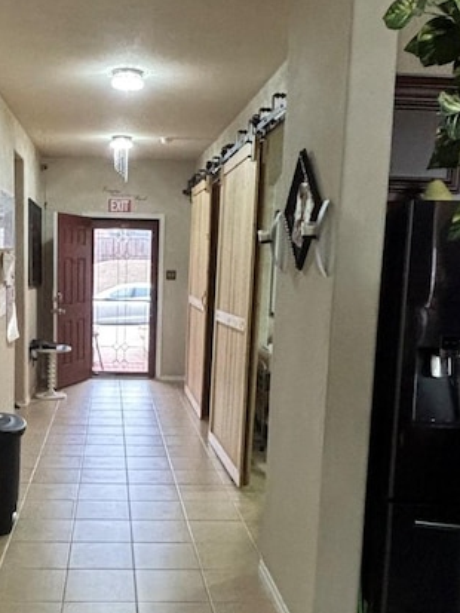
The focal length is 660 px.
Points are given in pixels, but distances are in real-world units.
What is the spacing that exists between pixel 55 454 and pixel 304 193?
9.99ft

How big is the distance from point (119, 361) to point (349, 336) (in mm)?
6687

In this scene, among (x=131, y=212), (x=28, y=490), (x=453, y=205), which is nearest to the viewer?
(x=453, y=205)

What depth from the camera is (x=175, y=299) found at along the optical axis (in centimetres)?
819

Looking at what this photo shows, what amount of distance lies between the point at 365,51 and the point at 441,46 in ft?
3.68

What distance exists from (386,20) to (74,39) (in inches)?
106

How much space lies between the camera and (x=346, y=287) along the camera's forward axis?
2.33 metres

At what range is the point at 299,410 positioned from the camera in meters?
2.66

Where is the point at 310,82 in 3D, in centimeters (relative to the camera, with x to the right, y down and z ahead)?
(30, -85, 269)

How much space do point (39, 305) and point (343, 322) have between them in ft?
18.6

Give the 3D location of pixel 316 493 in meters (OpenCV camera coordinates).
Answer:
(0.31, 0.68, 2.38)

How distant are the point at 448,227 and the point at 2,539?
8.46ft

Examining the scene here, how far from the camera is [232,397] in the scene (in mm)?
4690

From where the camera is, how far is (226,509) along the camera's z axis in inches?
154

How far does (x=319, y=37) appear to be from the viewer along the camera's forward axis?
2.59 m

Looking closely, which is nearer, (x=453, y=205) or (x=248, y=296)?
(x=453, y=205)

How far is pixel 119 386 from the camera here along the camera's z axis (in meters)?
7.64

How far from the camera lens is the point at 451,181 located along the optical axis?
2882 mm

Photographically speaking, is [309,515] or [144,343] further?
[144,343]

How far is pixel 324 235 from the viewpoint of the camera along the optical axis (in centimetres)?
244

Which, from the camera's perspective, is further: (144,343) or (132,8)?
(144,343)

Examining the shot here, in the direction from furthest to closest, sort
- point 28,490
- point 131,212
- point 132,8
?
point 131,212 → point 28,490 → point 132,8

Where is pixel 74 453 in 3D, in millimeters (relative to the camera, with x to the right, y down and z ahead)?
(-1180, 1121, 4808)
